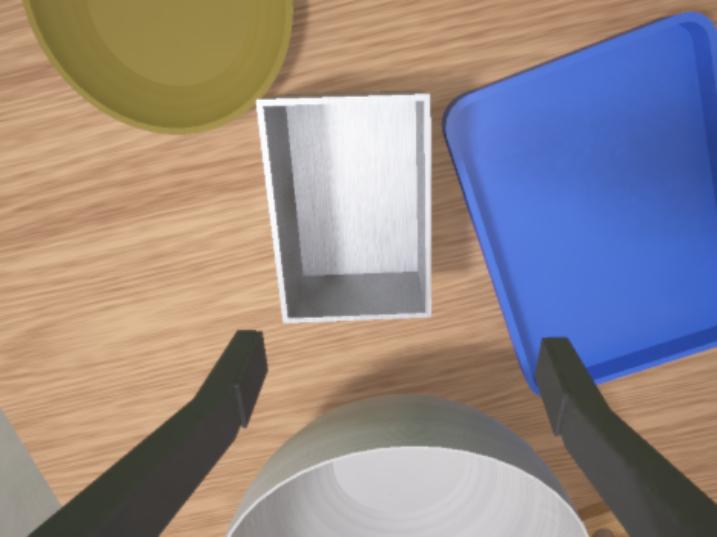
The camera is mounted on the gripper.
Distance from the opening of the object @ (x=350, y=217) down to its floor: 0.063 m
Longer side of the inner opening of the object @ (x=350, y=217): 0.121 m
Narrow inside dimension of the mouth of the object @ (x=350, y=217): 0.082 m
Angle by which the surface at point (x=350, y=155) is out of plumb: 90°
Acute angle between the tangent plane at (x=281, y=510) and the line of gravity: 38°
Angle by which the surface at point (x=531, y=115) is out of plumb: 90°
